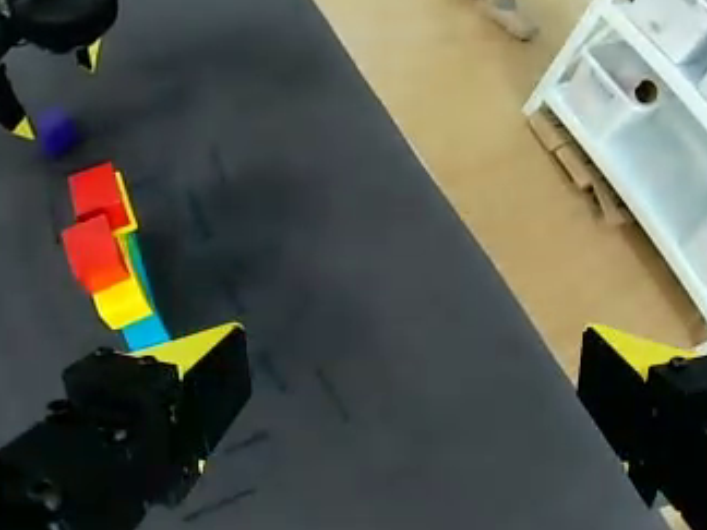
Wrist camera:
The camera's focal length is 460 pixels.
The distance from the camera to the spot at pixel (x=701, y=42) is 88.8 centimetres.
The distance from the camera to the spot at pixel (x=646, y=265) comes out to 137.6 centimetres.
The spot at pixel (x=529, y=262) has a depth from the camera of 130.6 centimetres.
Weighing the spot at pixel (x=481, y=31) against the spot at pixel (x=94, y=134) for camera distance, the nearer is the spot at pixel (x=94, y=134).
